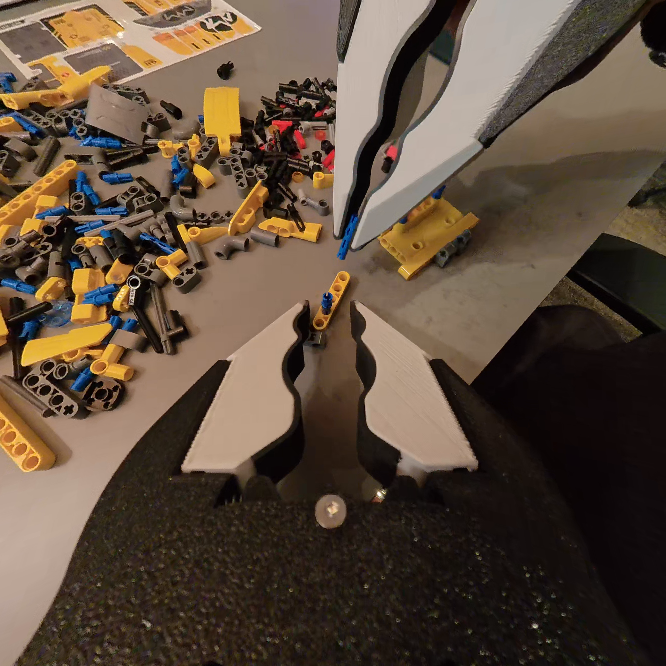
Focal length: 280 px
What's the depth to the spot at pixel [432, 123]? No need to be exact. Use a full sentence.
In camera coordinates, the spot at pixel [432, 123] has a depth of 10cm.
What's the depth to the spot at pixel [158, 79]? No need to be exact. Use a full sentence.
In camera coordinates, the spot at pixel [158, 79] has a depth of 23cm.
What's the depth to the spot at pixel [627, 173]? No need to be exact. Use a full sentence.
In camera coordinates, the spot at pixel [627, 173] has a depth of 22cm.
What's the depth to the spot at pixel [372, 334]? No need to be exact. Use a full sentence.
In camera coordinates, the spot at pixel [372, 334] has a depth of 11cm.
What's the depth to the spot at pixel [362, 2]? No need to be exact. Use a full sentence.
In camera coordinates, the spot at pixel [362, 2] has a depth of 10cm.
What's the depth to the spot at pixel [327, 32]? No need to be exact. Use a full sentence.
In camera coordinates, the spot at pixel [327, 32] has a depth of 27cm.
